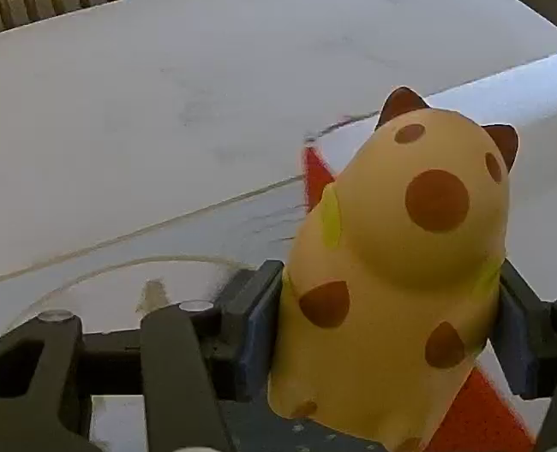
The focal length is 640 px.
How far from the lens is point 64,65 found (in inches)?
20.68

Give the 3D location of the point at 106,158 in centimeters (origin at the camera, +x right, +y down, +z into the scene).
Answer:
(-12.3, -4.5, 44.7)

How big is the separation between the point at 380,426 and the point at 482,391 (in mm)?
102

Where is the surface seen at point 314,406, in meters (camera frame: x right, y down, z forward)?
(0.006, 0.036, 0.125)

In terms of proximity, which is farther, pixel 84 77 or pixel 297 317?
pixel 84 77

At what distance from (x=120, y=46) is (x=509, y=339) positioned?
19.40 inches

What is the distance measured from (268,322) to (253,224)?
276mm

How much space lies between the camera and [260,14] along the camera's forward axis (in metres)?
0.557

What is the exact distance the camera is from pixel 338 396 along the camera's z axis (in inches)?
4.80

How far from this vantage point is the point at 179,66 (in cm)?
51.3

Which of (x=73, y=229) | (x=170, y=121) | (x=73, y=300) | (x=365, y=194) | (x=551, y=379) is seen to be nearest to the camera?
(x=551, y=379)

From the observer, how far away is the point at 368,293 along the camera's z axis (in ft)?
0.384

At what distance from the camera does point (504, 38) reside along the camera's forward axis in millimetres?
519

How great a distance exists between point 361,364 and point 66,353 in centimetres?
5.5

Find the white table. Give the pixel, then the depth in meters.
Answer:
(48, 134), 0.468 meters

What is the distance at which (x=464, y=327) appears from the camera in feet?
0.385

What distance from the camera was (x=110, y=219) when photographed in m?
0.410

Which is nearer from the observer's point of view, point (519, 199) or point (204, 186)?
point (519, 199)

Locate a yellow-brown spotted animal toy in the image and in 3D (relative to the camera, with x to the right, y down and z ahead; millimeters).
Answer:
(396,252), at (21, 5, 113)
